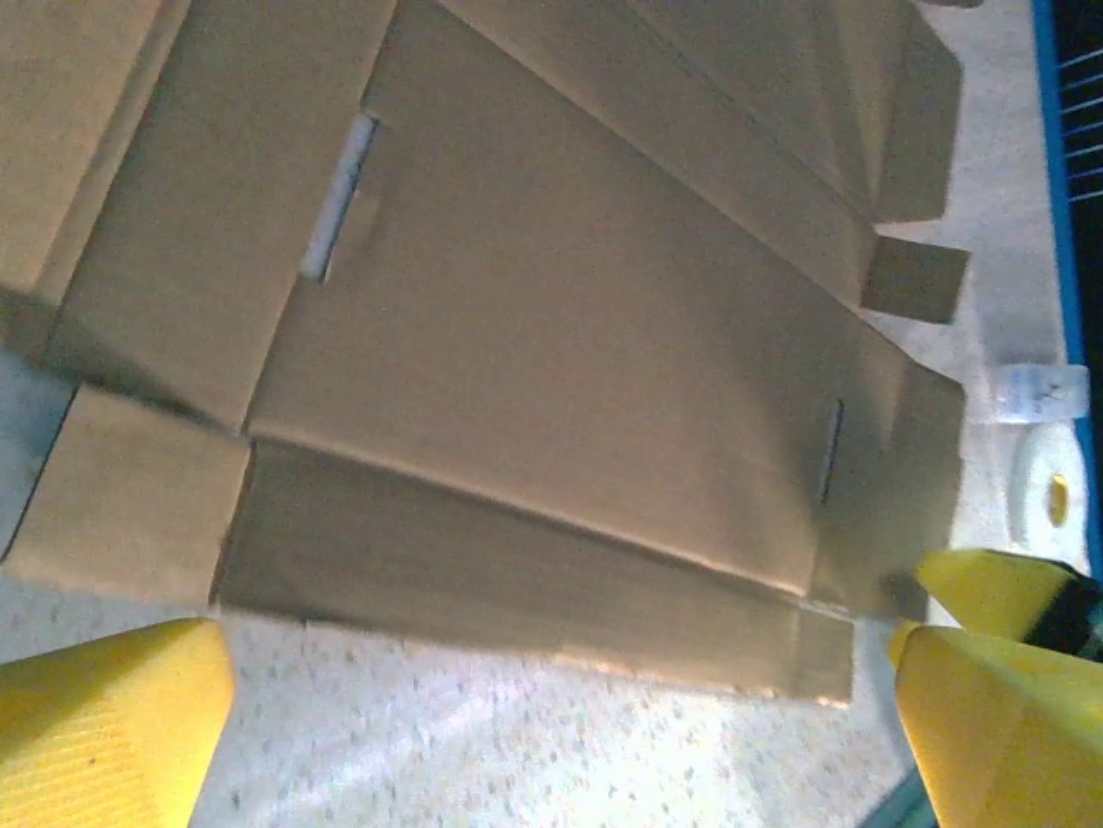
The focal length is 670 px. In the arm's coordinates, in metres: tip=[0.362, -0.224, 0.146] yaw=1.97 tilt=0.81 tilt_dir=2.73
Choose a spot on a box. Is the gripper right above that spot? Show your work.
Box: pixel (579, 413)
Going straight down, the gripper lands at: (296, 545)
Error right in the picture ≈ 0.105 m
Error up in the picture ≈ 0.043 m
Picture right, in the arm's axes = (cos(yaw), sin(yaw)) = (cos(1.97), sin(1.97)) = (-0.389, 0.921)
Picture up, in the arm's axes = (-sin(yaw), cos(yaw)) = (-0.921, -0.389)
Move = error right × picture right + error up × picture up = 0.105 × (-0.389, 0.921) + 0.043 × (-0.921, -0.389) = (-0.080, 0.080) m
New position = tip + move = (0.362, -0.224) + (-0.080, 0.080) = (0.282, -0.144) m
Length of the move = √((-0.080)² + 0.080²) = 0.113 m
Lined up (within 0.02 m)? 0.113 ≥ 0.02, so no
